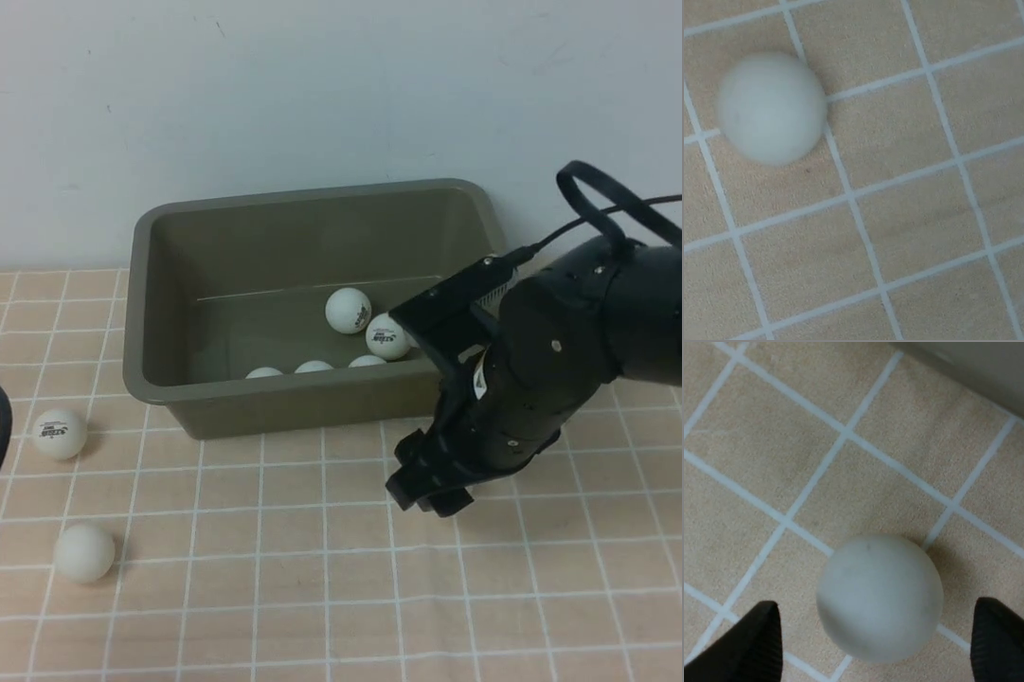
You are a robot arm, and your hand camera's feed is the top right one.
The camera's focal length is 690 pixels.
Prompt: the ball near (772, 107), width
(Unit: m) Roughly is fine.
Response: approx. 0.04 meters

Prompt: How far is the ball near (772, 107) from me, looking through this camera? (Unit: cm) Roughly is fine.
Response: approx. 24 centimeters

